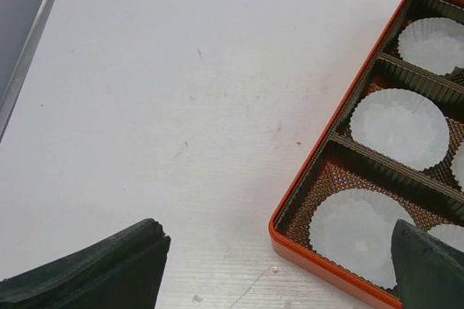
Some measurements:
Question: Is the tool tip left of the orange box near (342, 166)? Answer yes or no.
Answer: Yes

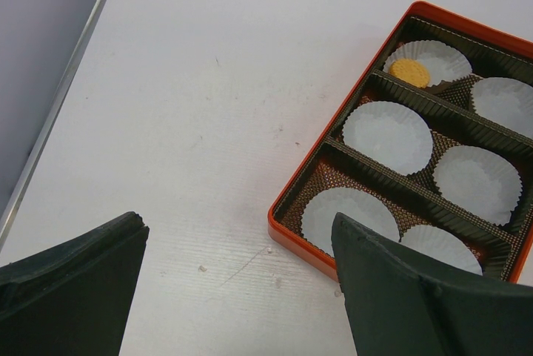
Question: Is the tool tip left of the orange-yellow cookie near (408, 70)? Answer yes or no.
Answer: Yes

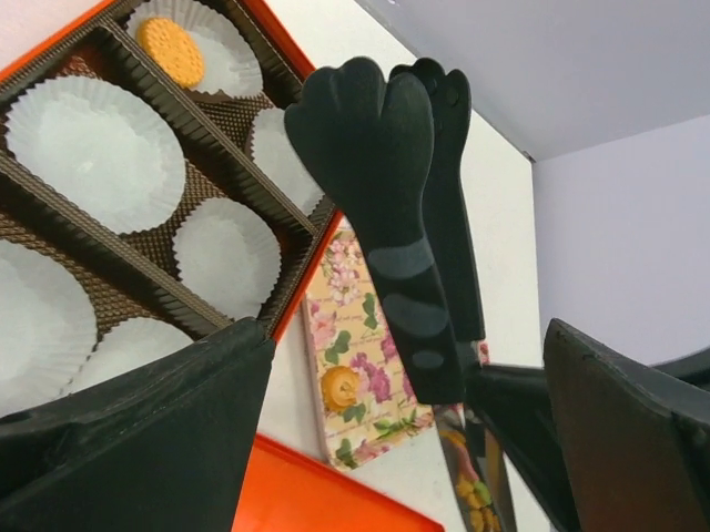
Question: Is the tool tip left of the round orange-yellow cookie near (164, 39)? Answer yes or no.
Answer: No

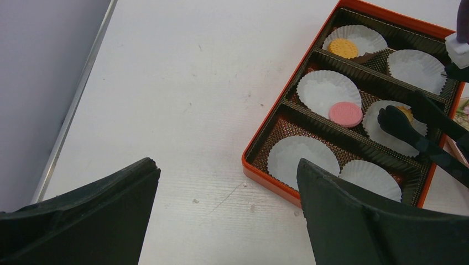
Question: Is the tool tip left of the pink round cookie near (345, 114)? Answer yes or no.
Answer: Yes

